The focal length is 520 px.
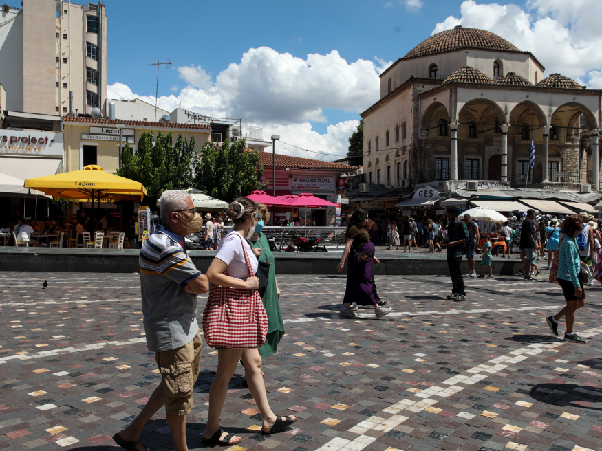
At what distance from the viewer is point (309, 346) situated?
5.92 m

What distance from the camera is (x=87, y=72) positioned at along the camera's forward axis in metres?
53.6

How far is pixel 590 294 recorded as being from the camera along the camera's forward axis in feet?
34.6

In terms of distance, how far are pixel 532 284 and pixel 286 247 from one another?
10.6 meters

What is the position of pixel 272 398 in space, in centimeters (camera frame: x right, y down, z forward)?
(-23, 140, 425)

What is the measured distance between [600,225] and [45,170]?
2974cm

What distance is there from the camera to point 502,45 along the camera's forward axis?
40604 mm

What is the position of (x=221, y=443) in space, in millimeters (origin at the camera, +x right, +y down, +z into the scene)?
(-500, 1389, 3355)

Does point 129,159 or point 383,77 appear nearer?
point 129,159

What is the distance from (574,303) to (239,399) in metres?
4.38

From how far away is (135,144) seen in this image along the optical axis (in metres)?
32.1

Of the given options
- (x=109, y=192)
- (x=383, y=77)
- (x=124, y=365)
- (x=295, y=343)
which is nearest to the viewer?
(x=124, y=365)

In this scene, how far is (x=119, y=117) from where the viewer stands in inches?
1983

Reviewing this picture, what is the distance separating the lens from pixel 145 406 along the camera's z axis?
314 cm

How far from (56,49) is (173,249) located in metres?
53.1

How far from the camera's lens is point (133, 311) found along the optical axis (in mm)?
7939

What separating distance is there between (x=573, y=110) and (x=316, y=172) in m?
20.3

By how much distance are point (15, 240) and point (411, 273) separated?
12.7 m

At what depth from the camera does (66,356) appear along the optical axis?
5402mm

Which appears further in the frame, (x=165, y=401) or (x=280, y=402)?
(x=280, y=402)

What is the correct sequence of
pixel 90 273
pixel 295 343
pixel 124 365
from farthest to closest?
pixel 90 273 > pixel 295 343 > pixel 124 365

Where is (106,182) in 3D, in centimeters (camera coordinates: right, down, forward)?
(-572, -127, 1576)

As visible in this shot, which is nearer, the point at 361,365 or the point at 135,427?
the point at 135,427
